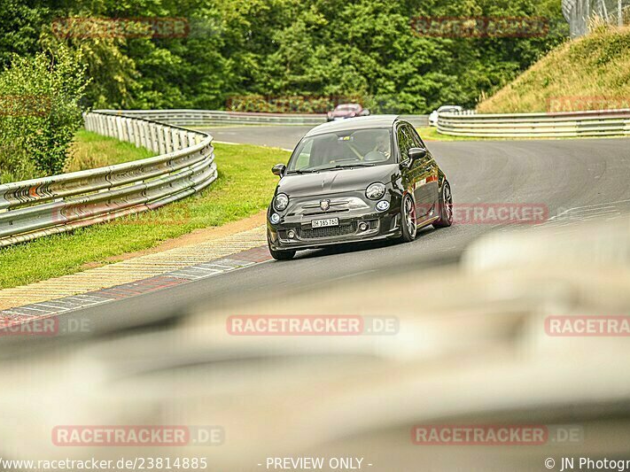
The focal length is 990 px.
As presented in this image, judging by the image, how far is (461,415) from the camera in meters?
3.48

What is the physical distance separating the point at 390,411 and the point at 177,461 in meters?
0.92

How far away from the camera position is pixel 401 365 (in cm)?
374

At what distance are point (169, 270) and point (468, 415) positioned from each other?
31.9 ft

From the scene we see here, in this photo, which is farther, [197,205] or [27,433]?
[197,205]

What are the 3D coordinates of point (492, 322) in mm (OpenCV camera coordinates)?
(672, 329, 3750)

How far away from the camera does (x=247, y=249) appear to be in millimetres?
14359

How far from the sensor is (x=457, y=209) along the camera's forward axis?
16.7 meters

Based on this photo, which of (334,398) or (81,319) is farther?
(81,319)

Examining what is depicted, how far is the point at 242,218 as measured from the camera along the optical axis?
60.5 ft

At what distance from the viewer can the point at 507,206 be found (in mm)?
15955

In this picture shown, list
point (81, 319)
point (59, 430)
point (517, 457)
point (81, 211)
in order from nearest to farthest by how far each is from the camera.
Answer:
point (517, 457)
point (59, 430)
point (81, 319)
point (81, 211)

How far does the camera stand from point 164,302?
388 inches

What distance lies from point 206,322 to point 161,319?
2.01 feet

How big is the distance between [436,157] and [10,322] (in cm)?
2035

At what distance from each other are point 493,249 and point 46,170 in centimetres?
1962

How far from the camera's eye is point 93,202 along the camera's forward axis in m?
17.3

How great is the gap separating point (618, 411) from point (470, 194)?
15358 mm

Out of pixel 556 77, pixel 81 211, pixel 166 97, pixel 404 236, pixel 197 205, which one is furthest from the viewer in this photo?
pixel 166 97

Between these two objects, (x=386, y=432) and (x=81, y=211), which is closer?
(x=386, y=432)

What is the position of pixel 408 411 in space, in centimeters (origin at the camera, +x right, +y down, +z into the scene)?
(33, 63, 354)

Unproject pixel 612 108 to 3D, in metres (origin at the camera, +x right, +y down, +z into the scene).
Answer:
(11.37, -4.87, 37.79)

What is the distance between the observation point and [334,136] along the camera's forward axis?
537 inches
